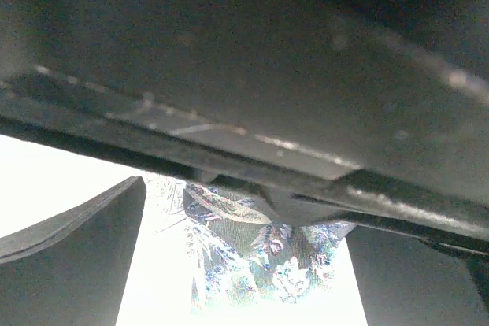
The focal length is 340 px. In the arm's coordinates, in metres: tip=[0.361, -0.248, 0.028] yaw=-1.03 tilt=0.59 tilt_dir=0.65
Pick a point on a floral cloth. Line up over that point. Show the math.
Floral cloth: pixel (263, 259)
Spot straight below the gripper: (242, 183)
Gap right in the image ≈ 0.010 m
Gap up in the image ≈ -0.020 m
Image right, in the arm's axes = (cos(yaw), sin(yaw)) = (cos(-1.03), sin(-1.03)) = (0.515, -0.857)
Image up, in the arm's axes = (-sin(yaw), cos(yaw)) = (0.857, 0.515)
Move = gap right × image right + gap up × image up = 0.010 × (0.515, -0.857) + (-0.020) × (0.857, 0.515) = (-0.012, -0.019) m
New position = tip + move = (0.361, -0.248) + (-0.012, -0.019) = (0.349, -0.267) m
Length of the move = √((-0.012)² + (-0.019)²) = 0.022 m
Lined up before moving (within 0.02 m)? 0.022 ≥ 0.02, so no
